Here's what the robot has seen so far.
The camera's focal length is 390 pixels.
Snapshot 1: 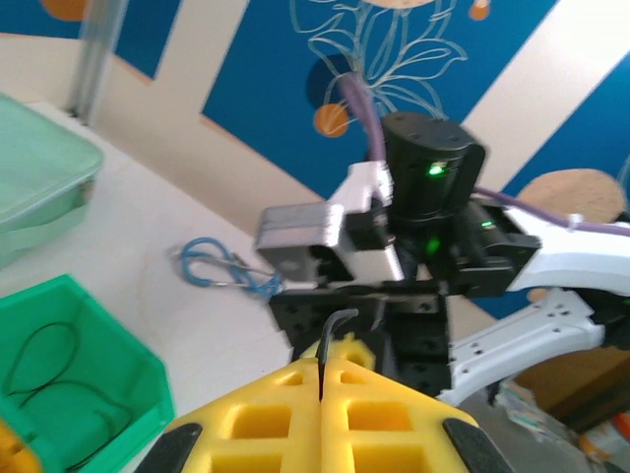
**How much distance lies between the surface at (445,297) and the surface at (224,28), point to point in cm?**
about 67.0 cm

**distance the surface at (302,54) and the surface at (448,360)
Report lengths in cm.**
about 60.3 cm

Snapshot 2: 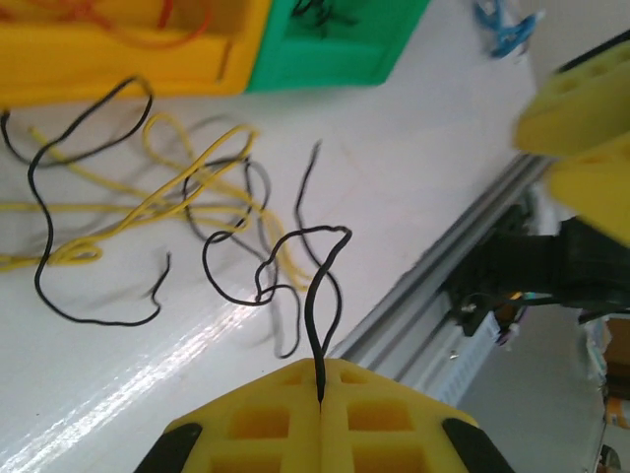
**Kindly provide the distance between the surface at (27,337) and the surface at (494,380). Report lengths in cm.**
about 45.2 cm

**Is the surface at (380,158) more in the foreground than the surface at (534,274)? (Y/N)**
Y

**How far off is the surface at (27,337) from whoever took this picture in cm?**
about 15.9 cm

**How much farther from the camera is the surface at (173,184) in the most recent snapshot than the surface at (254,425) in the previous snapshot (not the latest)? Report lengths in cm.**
11.4 cm

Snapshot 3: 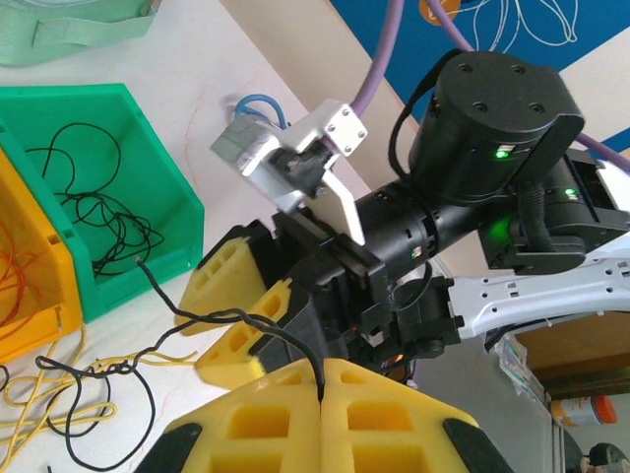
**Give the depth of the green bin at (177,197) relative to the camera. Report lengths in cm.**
about 36.0 cm

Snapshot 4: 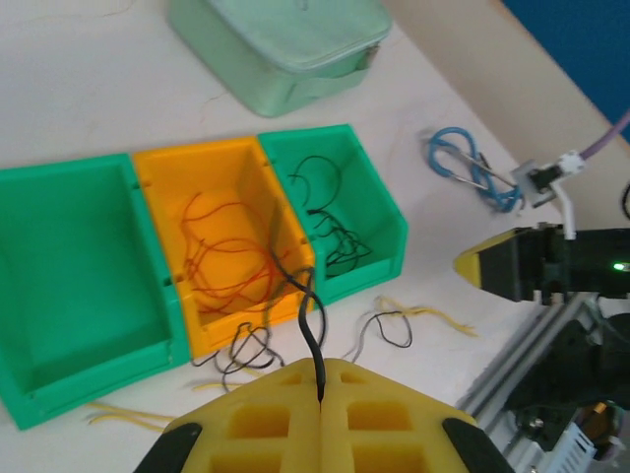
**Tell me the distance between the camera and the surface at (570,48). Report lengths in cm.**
about 61.7 cm

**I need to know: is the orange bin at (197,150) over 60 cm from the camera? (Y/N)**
N

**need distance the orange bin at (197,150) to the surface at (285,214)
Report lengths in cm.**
about 10.1 cm

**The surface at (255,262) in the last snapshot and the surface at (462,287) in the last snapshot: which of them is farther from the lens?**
the surface at (462,287) in the last snapshot

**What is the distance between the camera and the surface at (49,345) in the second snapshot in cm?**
about 16.4 cm

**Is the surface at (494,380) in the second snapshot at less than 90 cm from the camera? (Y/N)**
Y

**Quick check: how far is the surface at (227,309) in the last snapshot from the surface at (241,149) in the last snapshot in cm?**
about 15.8 cm

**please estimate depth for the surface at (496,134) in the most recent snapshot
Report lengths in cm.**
about 75.6 cm

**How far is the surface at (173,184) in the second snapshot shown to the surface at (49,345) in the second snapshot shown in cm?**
about 8.8 cm

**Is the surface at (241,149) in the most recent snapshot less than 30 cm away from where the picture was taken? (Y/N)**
N

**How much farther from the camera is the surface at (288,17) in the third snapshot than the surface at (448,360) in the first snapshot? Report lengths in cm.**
48.3 cm

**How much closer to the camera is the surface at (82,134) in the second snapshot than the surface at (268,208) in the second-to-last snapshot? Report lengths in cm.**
35.4 cm

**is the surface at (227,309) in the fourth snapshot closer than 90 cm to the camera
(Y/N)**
Y

